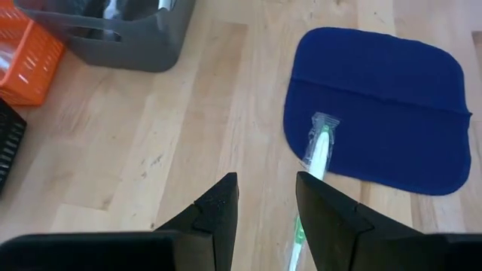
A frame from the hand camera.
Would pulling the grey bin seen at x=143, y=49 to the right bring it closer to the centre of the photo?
Yes.

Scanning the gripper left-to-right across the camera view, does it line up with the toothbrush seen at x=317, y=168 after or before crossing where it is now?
After.

